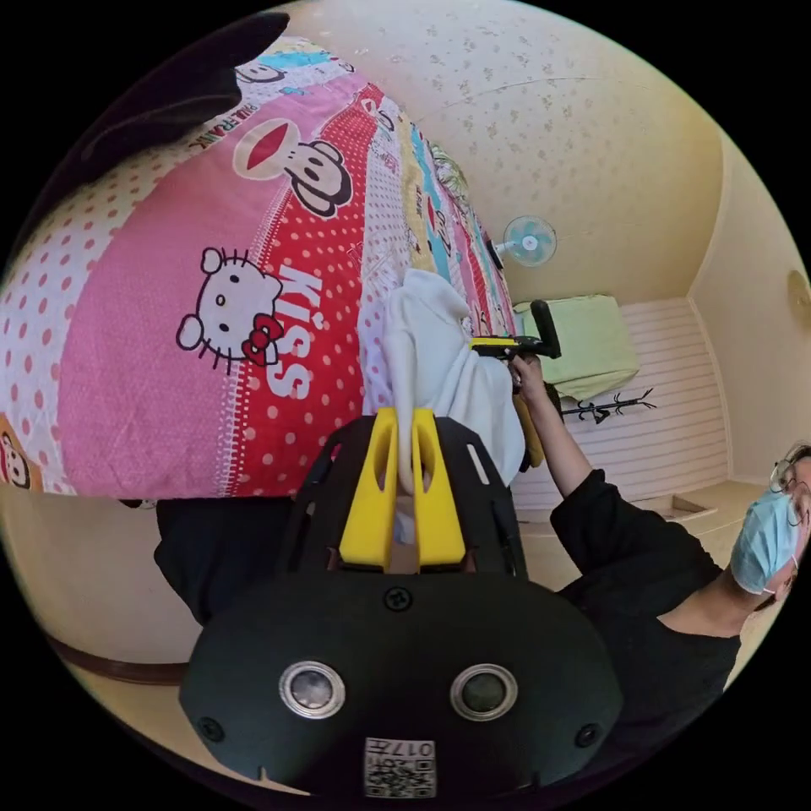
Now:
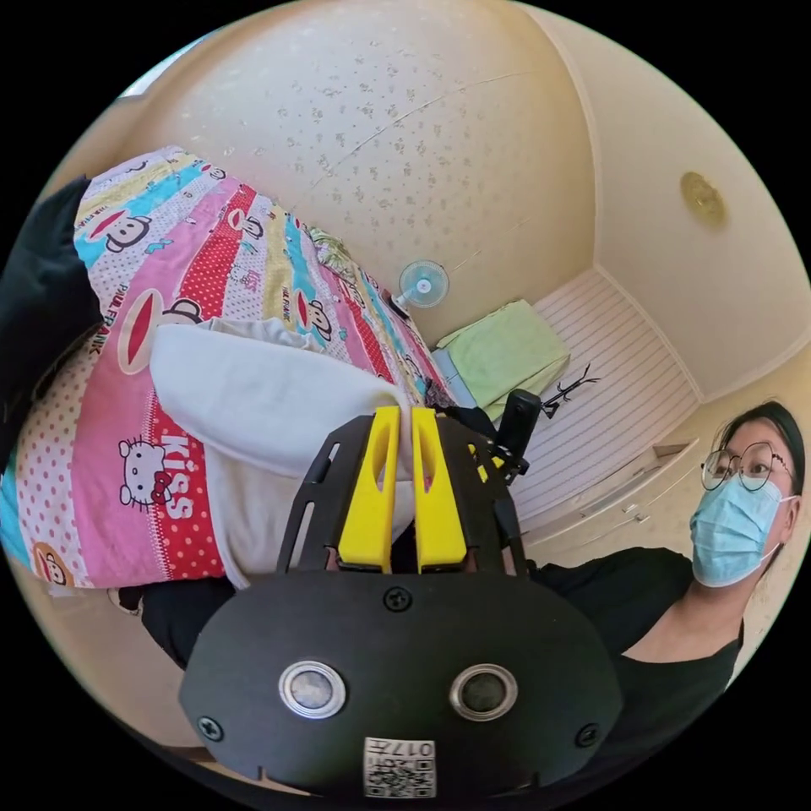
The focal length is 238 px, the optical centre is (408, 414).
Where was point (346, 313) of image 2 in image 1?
[462, 238]
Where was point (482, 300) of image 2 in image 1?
[574, 280]
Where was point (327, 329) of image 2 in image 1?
[448, 244]
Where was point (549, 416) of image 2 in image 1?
[597, 420]
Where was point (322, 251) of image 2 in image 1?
[443, 170]
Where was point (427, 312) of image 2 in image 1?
[521, 270]
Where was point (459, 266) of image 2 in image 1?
[566, 238]
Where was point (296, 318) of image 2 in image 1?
[426, 219]
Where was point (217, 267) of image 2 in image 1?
[358, 134]
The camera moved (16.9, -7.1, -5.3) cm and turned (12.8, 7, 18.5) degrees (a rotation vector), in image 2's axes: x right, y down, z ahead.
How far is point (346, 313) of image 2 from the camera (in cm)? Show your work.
In image 1: (462, 238)
Lens distortion: too large to triangulate
Depth ~ 92.0 cm
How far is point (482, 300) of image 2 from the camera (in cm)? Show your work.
In image 1: (574, 280)
Lens distortion: too large to triangulate
Depth ~ 225.1 cm
